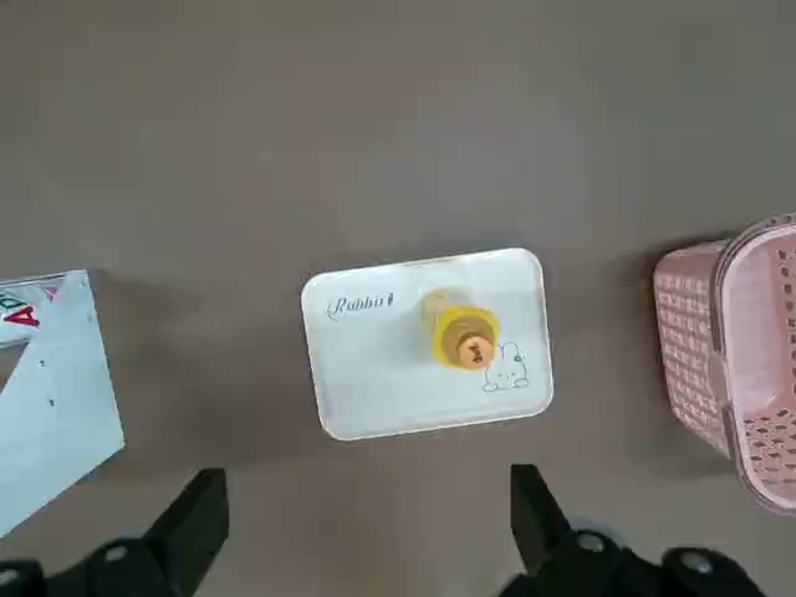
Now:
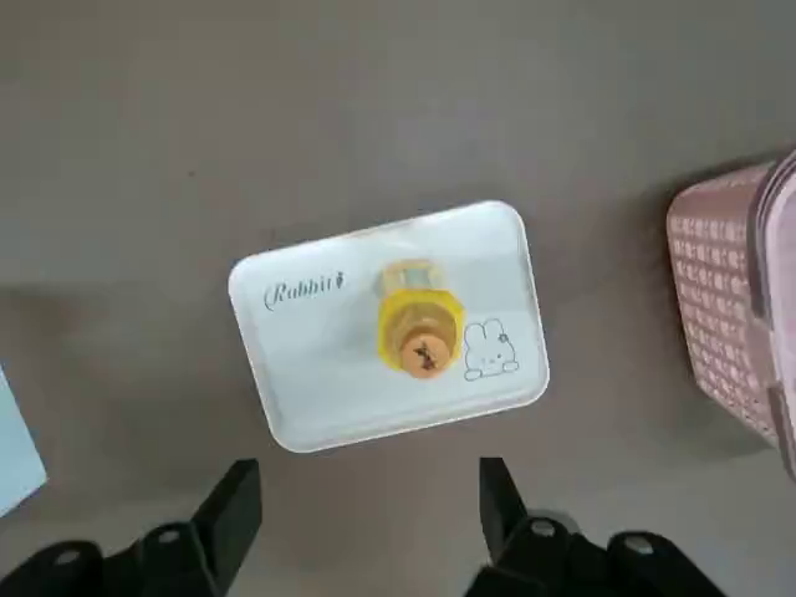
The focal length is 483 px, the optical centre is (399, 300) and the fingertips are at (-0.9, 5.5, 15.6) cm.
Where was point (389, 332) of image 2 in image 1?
[446, 335]
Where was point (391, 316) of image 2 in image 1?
[447, 323]
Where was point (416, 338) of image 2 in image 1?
[469, 340]
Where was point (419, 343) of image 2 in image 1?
[472, 343]
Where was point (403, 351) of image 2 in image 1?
[459, 348]
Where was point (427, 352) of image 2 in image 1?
[478, 349]
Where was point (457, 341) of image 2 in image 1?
[494, 350]
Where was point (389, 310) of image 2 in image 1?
[446, 319]
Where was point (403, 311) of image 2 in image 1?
[457, 321]
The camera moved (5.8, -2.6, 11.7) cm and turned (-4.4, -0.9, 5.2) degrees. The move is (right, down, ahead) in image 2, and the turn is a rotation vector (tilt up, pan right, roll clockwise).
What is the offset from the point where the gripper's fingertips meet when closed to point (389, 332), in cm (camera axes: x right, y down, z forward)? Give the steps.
Same point in image 1: (446, 335)
Lens distortion: small
Without the rotation = (446, 335) rotated by (4.4, 0.9, -5.2) degrees = (455, 293)
Parallax in x = 455 - 389 = 66 px
Pixels from centre = 455 - 399 = 56 px
Depth = (focal length * move right - pixels from centre * move ahead) / parallax = (483 * 5.8 - 56 * 11.7) / 66 = (2801.4 - 655.2) / 66 = 2146.2 / 66 = 32.5 cm
Right of the camera = (x - centre x) * depth / focal length = (389 - 399) * 32.5 / 483 = -0.7 cm
Down from the camera = (y - centre y) * depth / focal length = (332 - 300) * 32.5 / 483 = 2.2 cm
Offset = (right, down, depth) - fingertips = (-0.7, 2.2, 32.5) - (-0.9, 5.5, 15.6) = (0.2, -3.3, 16.9) cm
If I closed now, would that point be between the fingertips? no
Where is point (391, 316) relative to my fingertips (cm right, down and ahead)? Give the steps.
Same point in image 1: (447, 323)
Lens distortion: small
Without the rotation = (447, 323) rotated by (4.4, 0.9, -5.2) degrees = (455, 281)
Parallax in x = 455 - 391 = 64 px
Pixels from centre = 455 - 399 = 56 px
Depth = (focal length * move right - pixels from centre * move ahead) / parallax = (483 * 5.8 - 56 * 11.7) / 64 = (2801.4 - 655.2) / 64 = 2146.2 / 64 = 33.5 cm
Right of the camera = (x - centre x) * depth / focal length = (391 - 399) * 33.5 / 483 = -0.6 cm
Down from the camera = (y - centre y) * depth / focal length = (316 - 300) * 33.5 / 483 = 1.1 cm
Offset = (right, down, depth) - fingertips = (-0.6, 1.1, 33.5) - (-0.9, 5.5, 15.6) = (0.3, -4.4, 17.9) cm
If I closed now, would that point be between the fingertips? no
